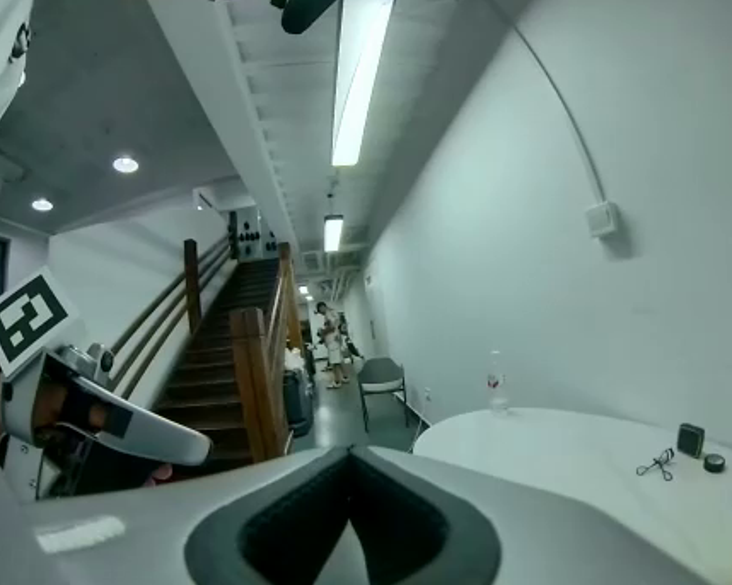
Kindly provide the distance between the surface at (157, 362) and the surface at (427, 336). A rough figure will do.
Just about 264 centimeters.
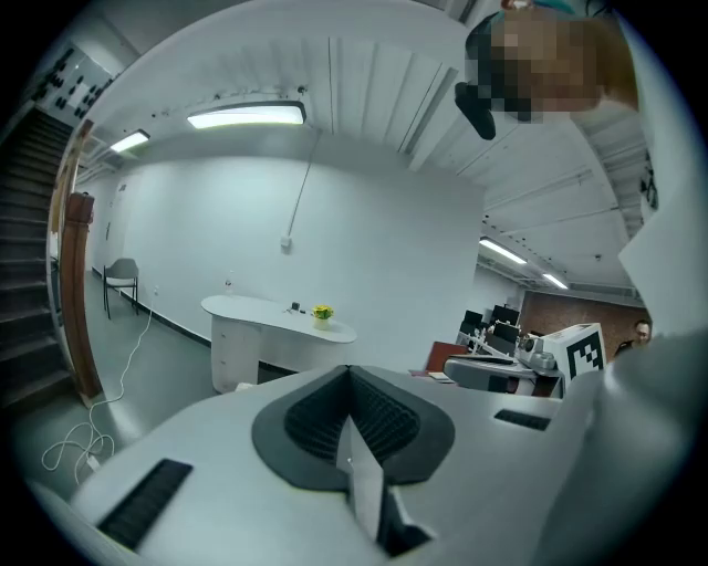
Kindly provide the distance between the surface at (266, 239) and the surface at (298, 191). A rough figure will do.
Just about 54 centimeters.
